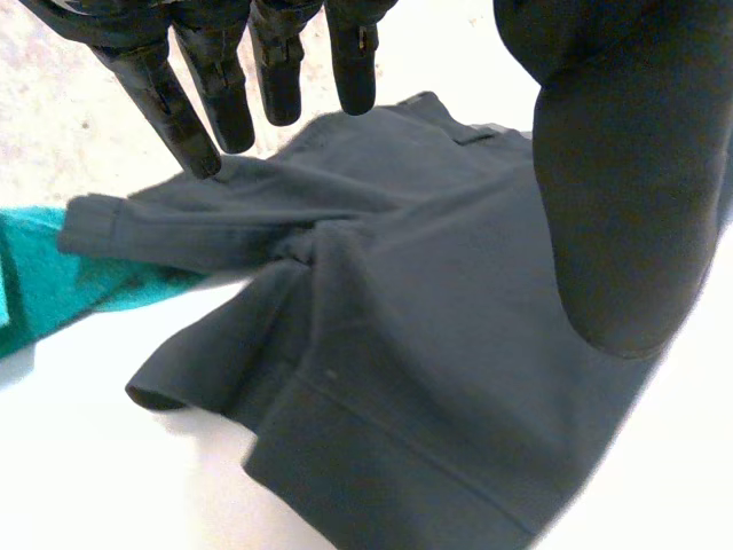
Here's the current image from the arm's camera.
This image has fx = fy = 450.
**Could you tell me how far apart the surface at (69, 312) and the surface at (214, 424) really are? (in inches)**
5.9 in

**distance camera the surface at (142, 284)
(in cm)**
32.4 cm

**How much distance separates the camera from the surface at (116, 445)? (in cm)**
22.9 cm

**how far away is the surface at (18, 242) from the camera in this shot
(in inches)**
11.5 in

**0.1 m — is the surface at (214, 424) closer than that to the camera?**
no

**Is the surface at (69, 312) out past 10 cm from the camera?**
yes

